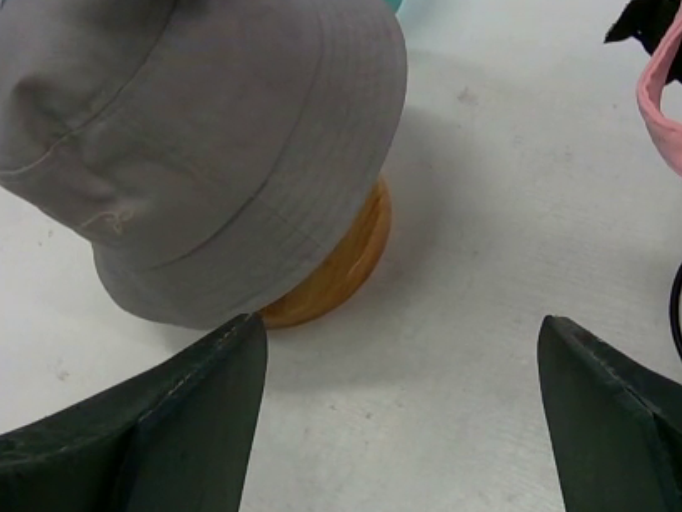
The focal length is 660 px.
(1) How much more remote from the camera is the spot at (644, 154) than the spot at (82, 194)?
1. 5.9 cm
2. 16.7 cm
3. 3.5 cm
4. 9.9 cm
Solution: 4
(2) How much more remote from the camera is the spot at (356, 367) than the spot at (7, 19)?
1. 15.4 cm
2. 21.8 cm
3. 10.8 cm
Solution: 3
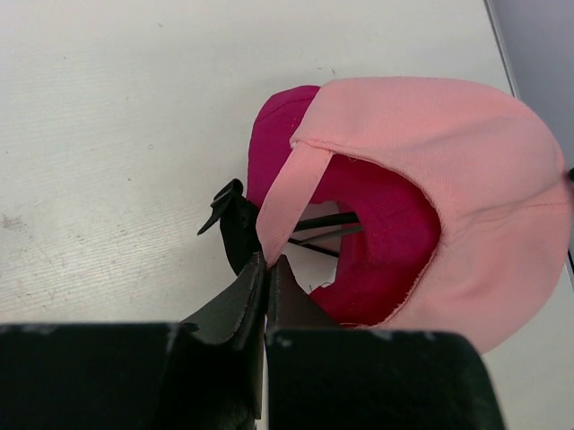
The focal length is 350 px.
(3) How much more remote from the camera is the spot at (324, 29) than the spot at (21, 134)?
1. 4.1 cm
2. 6.1 cm
3. 9.1 cm
4. 2.8 cm
Solution: 3
(4) How much more remote from the camera is the spot at (153, 23) than the spot at (474, 127)?
1. 20.3 cm
2. 86.1 cm
3. 41.8 cm
4. 177.5 cm
Solution: 1
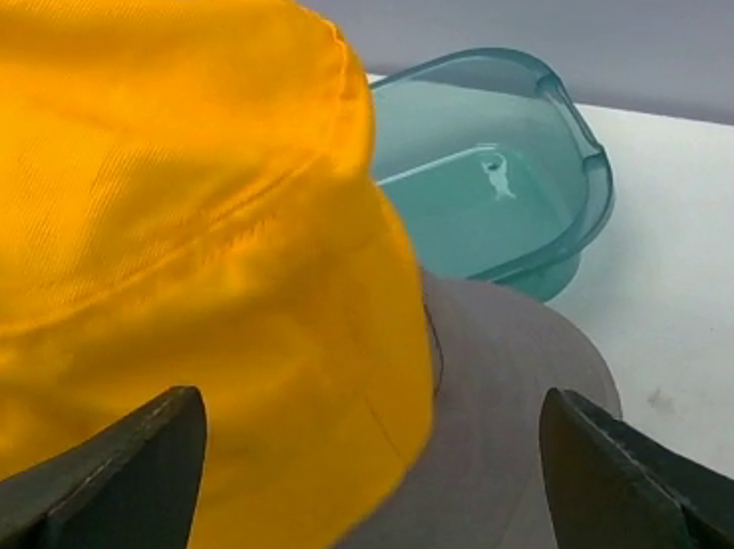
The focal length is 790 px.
(5) How much more remote from the camera is the spot at (496, 68) than the spot at (237, 504)?
1. 30.6 cm
2. 44.8 cm
Solution: 2
(6) How much more remote from the camera is the spot at (579, 182) than the spot at (182, 66)?
1. 17.3 cm
2. 37.7 cm
3. 81.9 cm
Solution: 2
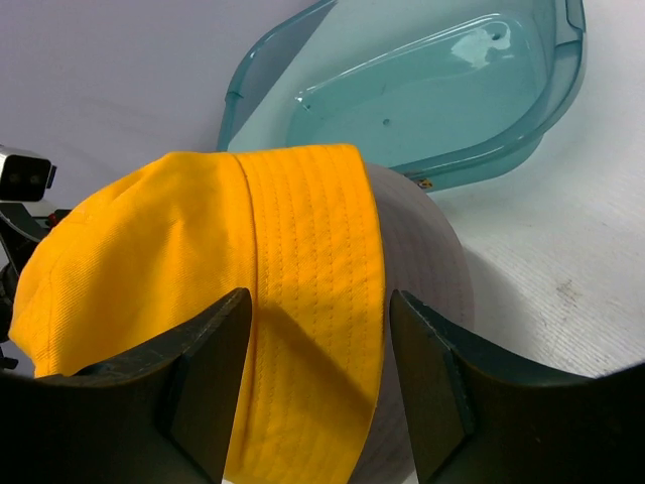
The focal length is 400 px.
(7) How much more remote from the camera is the spot at (208, 282) than the spot at (184, 409)?
1. 7.6 cm
2. 13.3 cm
Solution: 1
